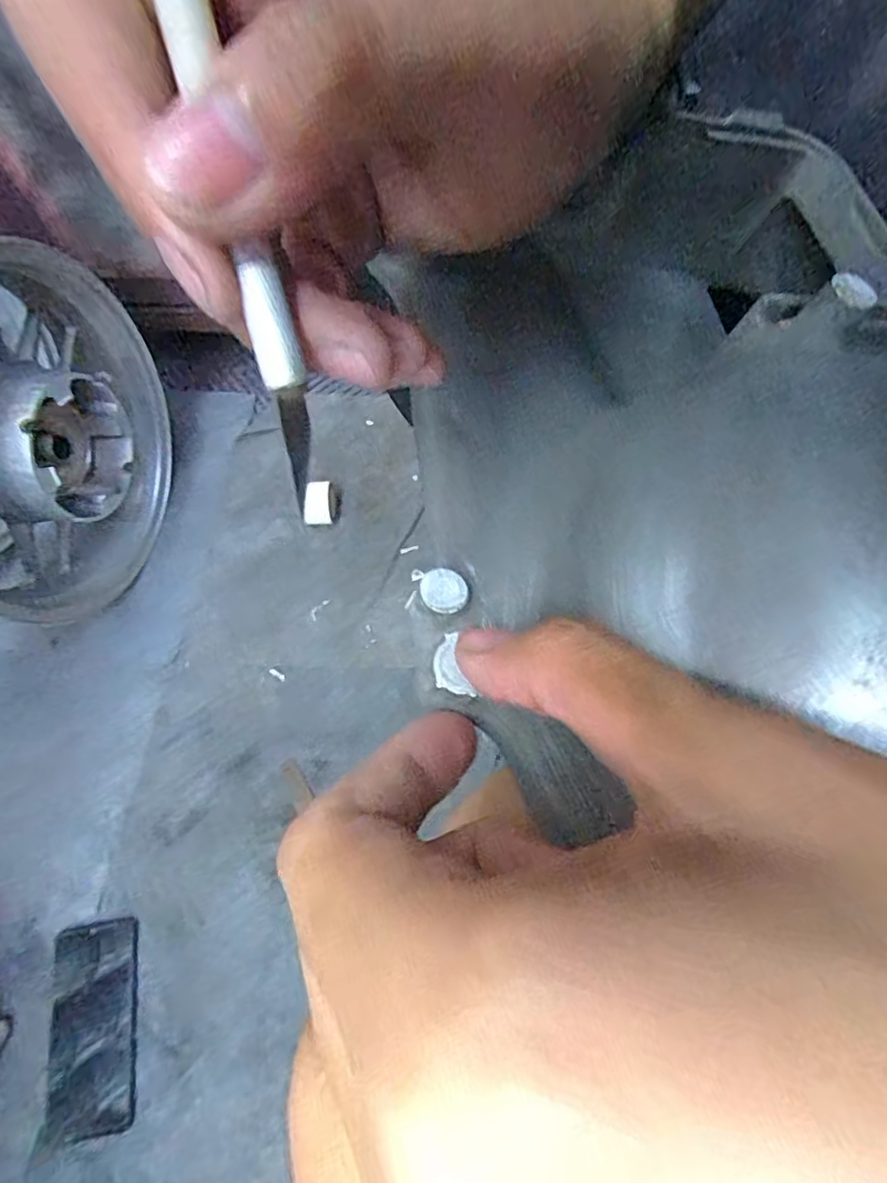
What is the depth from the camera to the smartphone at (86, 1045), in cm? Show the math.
Opposite edges: (93, 921), (88, 1141)
Physical size parallel to the image plane ≈ 20.4 cm
Size in the image = sqrt((93 - 88)^2 + (1141 - 921)^2) = 220 px
Focal length ≈ 580 px
Distance from the camera = focal length * physical size / size in the image = 580 * 20.4 / 220 = 53.8 cm
